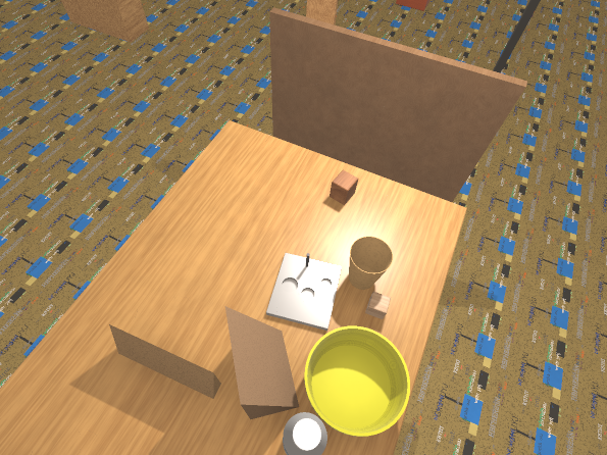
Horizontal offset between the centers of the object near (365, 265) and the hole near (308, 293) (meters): 0.098
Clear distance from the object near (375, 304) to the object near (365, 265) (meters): 0.012
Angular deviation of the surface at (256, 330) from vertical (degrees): 26
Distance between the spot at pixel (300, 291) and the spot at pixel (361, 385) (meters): 0.166
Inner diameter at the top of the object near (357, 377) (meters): 0.131
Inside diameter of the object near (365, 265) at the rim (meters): 0.062
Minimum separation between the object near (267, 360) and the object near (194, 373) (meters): 0.032
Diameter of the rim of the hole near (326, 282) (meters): 0.018
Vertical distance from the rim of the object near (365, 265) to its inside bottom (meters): 0.075
